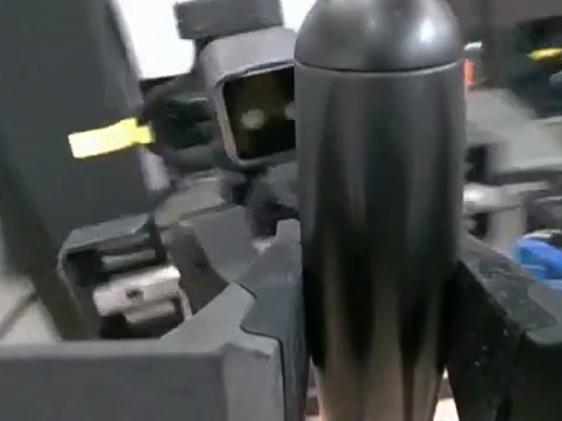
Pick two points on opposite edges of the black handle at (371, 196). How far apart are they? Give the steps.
Real size ≈ 2.5 cm
Endpoints: (298, 198), (460, 194)
Size in the image = √((460 − 298)² + (198 − 194)²) = 162 px
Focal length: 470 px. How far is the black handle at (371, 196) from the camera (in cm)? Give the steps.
Distance = focal length × real size / size in the image = 470 × 2.5 / 162 = 7.3 cm
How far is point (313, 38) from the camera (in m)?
0.065
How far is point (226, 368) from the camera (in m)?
0.036
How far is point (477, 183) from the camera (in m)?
0.219
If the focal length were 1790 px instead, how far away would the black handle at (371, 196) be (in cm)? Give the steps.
Distance = focal length × real size / size in the image = 1790 × 2.5 / 162 = 27.6 cm
